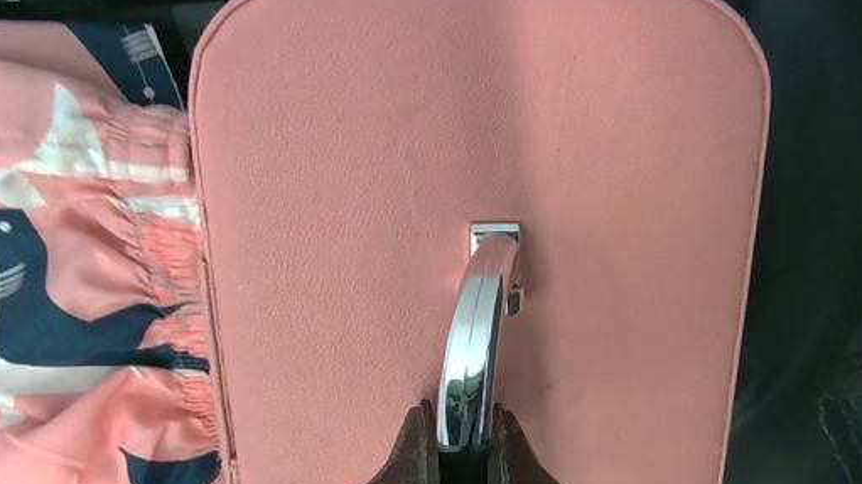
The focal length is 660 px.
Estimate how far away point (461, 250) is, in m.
0.15
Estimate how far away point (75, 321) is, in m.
0.23
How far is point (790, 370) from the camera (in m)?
0.29
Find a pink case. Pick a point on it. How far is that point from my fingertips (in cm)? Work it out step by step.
Where the fingertips would meet: pixel (467, 426), depth ≈ 14.9 cm
Pink case: pixel (380, 112), depth ≈ 13.9 cm
Ahead = object depth - fingertip depth = 13.9 - 14.9 = -1.0 cm
Right of the fingertips ≈ -1.8 cm
Down from the fingertips ≈ -6.8 cm
Total distance = √(ahead² + right² + down²) = √((-1.0)² + (-1.8)² + (-6.8)²) = 7.1 cm
